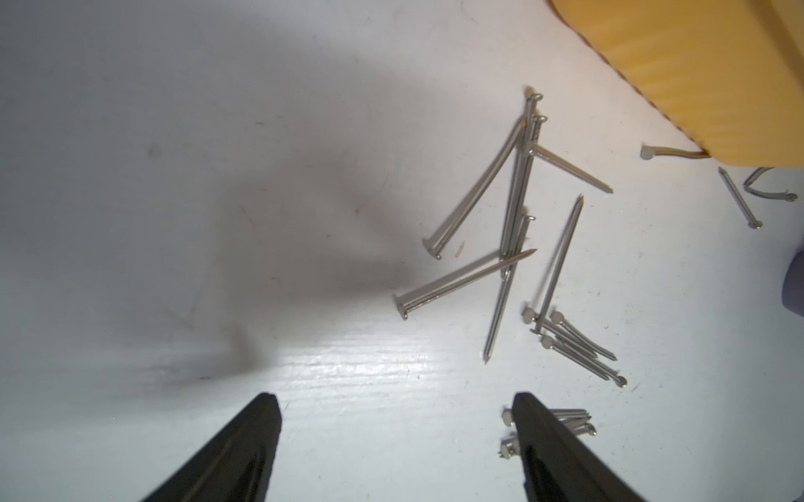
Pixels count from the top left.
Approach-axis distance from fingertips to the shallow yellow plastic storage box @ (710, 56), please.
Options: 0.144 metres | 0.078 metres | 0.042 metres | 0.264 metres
0.078 metres

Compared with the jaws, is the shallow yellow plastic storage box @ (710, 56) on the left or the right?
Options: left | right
right

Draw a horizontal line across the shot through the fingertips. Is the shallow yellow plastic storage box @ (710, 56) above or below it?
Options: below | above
above

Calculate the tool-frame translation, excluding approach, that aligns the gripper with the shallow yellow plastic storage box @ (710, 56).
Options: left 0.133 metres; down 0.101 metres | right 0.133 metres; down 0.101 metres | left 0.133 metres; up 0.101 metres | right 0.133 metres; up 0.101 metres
right 0.133 metres; up 0.101 metres

